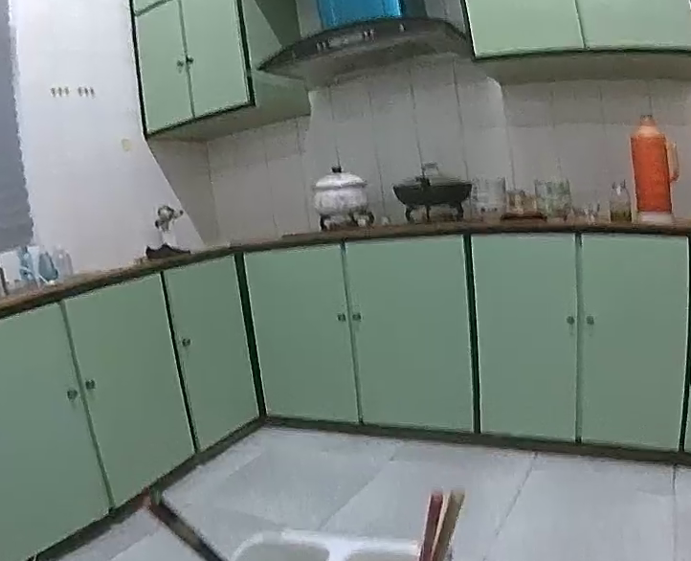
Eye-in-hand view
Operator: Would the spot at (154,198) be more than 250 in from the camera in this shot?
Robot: no
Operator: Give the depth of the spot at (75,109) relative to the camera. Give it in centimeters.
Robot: about 226.9 cm
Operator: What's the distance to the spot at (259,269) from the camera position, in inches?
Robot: about 90.9 in
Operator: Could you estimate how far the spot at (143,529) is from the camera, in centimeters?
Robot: about 160.1 cm
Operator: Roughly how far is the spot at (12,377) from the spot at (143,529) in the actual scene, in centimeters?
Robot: about 62.0 cm
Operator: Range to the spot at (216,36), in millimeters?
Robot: about 2334 mm
